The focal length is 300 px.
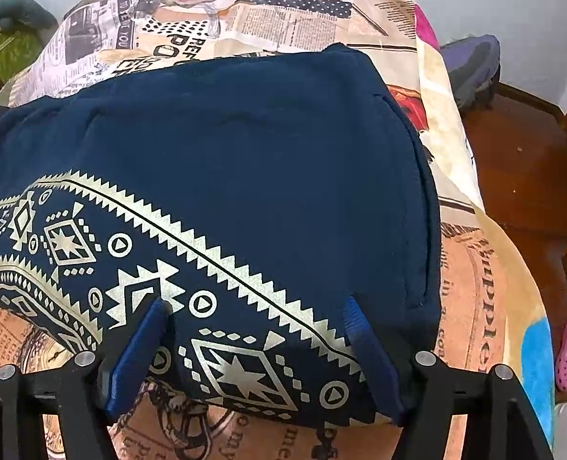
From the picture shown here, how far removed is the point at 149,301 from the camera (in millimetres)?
98

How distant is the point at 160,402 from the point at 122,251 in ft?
0.237

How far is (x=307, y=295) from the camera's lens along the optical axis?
10.7 cm

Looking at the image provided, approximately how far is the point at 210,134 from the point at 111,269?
8.0 cm

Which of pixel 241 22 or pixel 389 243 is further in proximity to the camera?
pixel 241 22

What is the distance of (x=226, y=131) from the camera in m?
0.139

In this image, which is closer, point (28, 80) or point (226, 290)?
point (226, 290)

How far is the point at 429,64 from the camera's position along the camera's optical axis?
41.9 centimetres

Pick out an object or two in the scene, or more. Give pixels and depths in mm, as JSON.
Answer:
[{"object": "newspaper-print bed", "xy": [261, 15], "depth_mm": 393}, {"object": "navy patterned garment", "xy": [212, 175], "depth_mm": 128}]

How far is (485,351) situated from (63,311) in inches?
8.82

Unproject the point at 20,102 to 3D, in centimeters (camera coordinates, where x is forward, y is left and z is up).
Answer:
(34.2, 47.9, 23.9)

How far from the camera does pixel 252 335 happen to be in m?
0.102

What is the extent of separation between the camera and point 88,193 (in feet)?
0.412

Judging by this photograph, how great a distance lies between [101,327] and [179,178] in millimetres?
78

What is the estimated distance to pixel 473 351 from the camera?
12.6 cm

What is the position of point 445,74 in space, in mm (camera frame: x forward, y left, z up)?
(433, -310, 283)

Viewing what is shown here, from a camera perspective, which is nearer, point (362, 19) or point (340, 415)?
point (340, 415)

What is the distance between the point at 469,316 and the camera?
0.444ft
